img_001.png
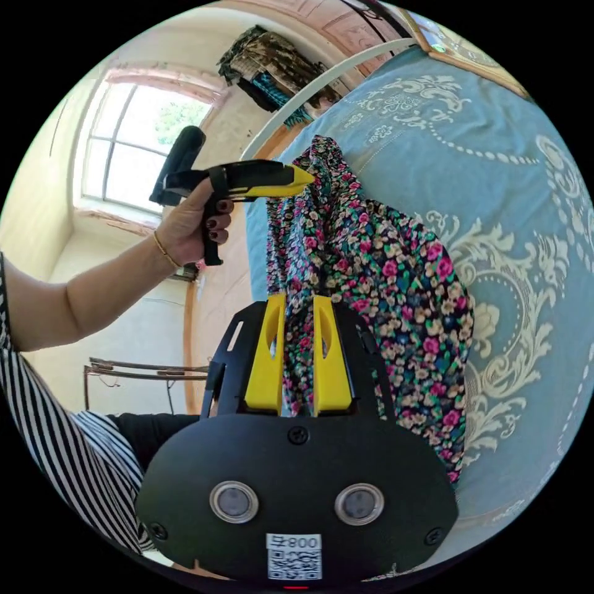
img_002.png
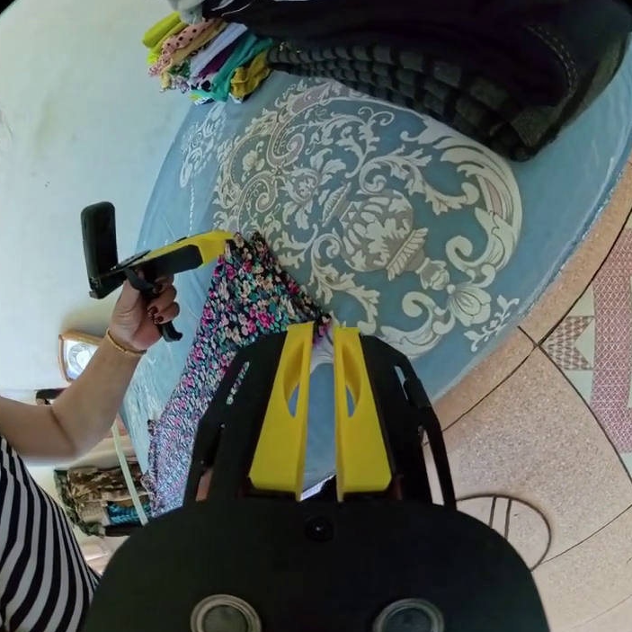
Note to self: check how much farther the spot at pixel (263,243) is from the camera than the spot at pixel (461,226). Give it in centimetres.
18.6 centimetres
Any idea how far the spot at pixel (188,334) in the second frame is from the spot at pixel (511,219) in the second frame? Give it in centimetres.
66.1 centimetres
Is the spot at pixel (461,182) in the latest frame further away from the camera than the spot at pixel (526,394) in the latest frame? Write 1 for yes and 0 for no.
0
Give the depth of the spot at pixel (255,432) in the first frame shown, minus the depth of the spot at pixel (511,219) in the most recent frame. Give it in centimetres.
-13.3 centimetres
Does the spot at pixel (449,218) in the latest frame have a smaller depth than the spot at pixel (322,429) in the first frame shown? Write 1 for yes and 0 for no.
0
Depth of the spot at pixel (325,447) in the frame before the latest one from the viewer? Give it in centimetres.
4.0 centimetres
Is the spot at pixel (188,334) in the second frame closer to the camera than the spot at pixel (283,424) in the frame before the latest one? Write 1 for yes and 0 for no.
0
